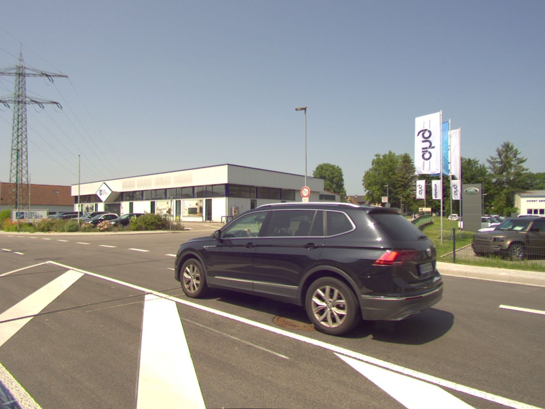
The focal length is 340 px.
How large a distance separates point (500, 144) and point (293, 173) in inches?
2311

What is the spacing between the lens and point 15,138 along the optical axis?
5916 centimetres

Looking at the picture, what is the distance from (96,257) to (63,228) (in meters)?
21.3

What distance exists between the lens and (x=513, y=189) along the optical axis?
7750 centimetres

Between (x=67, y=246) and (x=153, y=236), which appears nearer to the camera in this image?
(x=67, y=246)

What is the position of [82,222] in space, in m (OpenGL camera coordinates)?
(-16.24, -1.48, -27.99)

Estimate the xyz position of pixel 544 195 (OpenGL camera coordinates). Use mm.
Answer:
(54358, 1700, -71886)

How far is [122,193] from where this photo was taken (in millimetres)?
53369

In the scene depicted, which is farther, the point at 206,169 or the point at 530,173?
the point at 530,173

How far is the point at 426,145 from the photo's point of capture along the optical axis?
71.1 ft

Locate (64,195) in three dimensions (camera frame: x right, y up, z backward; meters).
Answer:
(-47.71, 1.95, -75.12)

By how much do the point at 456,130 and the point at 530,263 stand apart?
85.7 feet

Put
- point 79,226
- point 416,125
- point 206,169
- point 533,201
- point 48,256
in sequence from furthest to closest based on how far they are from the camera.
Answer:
point 533,201 > point 206,169 > point 79,226 > point 416,125 > point 48,256

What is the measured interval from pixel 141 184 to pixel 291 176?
2176 cm

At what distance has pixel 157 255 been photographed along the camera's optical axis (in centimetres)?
1190

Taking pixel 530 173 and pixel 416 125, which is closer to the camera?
pixel 416 125

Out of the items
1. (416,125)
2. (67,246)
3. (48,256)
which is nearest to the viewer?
(48,256)

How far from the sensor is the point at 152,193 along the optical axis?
185ft

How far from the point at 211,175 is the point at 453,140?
968 inches

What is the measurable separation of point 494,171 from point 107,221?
81.5 m

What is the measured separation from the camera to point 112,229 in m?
27.2

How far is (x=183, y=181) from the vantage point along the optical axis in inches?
1680

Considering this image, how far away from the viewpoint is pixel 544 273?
311cm
